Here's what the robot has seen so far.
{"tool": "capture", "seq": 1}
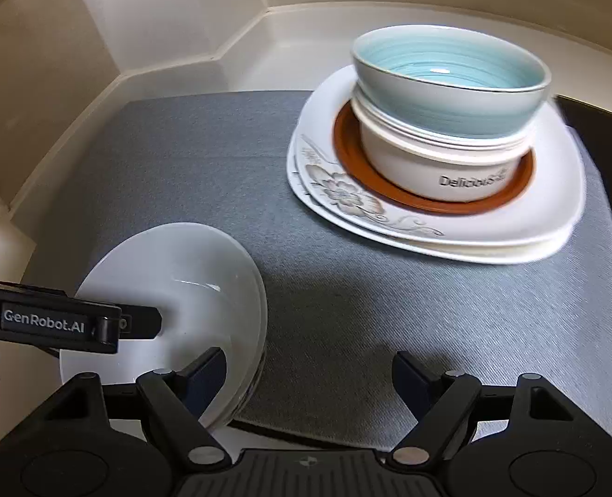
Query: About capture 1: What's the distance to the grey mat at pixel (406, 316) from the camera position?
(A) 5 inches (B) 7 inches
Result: B
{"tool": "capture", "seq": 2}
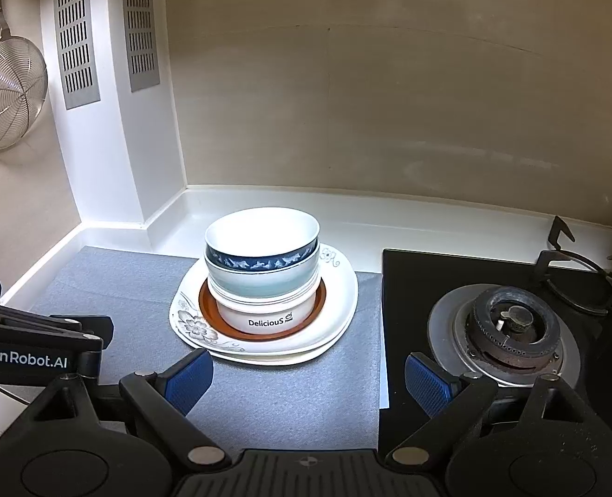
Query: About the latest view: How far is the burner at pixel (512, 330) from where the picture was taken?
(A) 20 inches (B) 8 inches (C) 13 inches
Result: C
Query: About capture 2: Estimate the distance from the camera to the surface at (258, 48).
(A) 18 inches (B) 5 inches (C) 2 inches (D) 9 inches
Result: A
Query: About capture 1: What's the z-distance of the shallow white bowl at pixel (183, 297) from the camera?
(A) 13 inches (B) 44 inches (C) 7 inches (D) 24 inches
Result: C
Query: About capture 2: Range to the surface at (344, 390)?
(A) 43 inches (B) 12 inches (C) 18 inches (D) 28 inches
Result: B
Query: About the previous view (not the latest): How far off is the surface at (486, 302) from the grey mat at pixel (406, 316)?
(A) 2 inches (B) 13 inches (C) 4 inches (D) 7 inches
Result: A
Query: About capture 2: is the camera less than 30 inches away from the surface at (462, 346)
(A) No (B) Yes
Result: B
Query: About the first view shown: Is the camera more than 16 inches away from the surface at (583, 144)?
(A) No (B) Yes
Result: A
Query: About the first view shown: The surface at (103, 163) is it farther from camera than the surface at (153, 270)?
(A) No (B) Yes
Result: B
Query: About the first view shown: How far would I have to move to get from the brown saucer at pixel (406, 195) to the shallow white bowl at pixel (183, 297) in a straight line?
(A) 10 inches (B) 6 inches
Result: B
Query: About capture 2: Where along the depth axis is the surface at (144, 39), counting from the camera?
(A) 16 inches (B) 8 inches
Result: A
